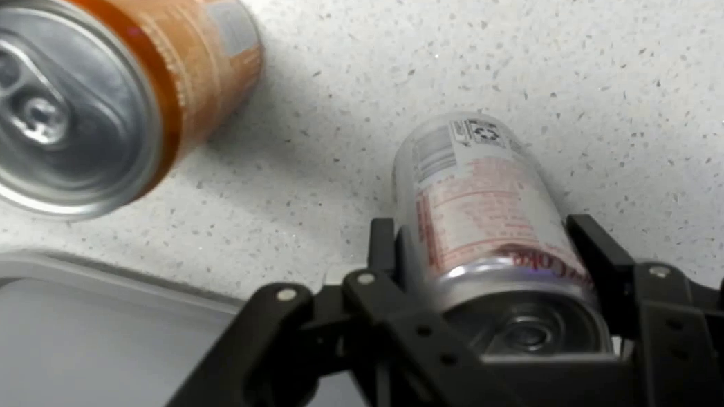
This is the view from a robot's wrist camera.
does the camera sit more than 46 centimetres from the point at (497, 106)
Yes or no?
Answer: No
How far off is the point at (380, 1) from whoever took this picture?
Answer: 20.0 centimetres
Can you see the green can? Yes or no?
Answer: No
